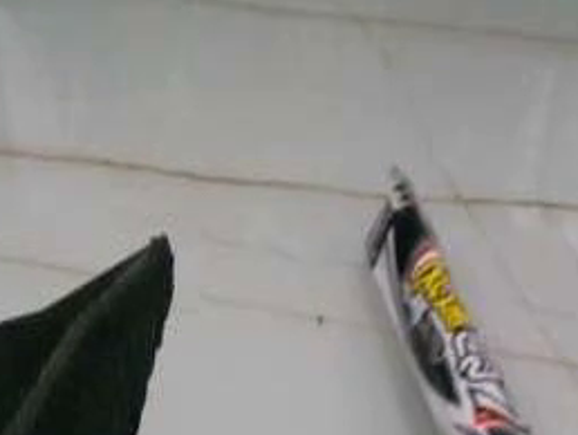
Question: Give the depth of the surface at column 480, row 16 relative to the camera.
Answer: 677 millimetres

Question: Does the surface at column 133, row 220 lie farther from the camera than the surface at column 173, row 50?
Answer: no

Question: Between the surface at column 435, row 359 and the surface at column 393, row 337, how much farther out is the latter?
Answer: 59 millimetres

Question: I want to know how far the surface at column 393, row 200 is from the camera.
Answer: 349 millimetres

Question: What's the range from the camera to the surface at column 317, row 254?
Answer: 388 millimetres

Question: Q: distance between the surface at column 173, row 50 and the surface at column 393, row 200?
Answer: 346 millimetres

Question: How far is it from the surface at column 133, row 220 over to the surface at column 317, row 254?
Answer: 110 millimetres

